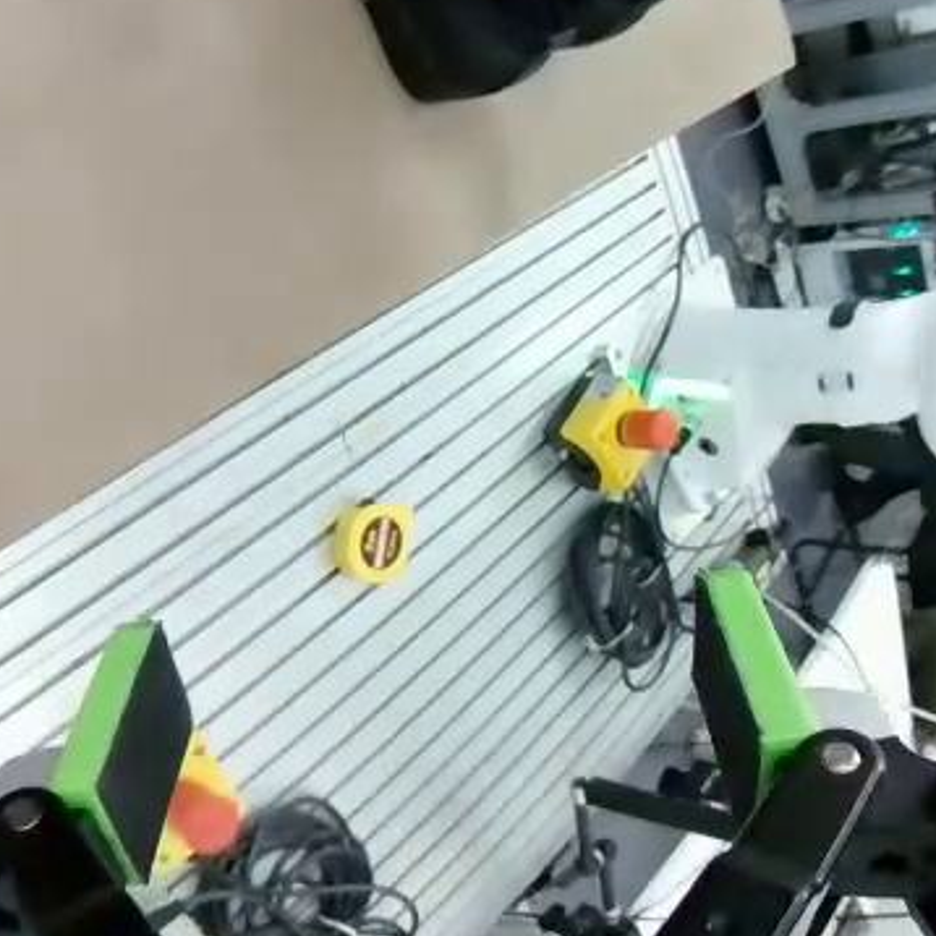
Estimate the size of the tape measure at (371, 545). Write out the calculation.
Actual span ≈ 5.7 cm
Endpoints: (368, 582), (376, 504)
Apparent span = √((376 - 368)² + (582 - 504)²) = 78 px
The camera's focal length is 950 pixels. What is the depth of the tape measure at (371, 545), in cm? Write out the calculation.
Depth = focal length · actual span / apparent span = 950 · 5.7 / 78 = 69.4 cm
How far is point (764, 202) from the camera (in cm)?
277.7
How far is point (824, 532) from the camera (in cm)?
296.7
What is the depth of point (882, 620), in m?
1.147
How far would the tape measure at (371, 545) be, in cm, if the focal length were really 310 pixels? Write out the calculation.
Depth = focal length · actual span / apparent span = 310 · 5.7 / 78 = 22.7 cm
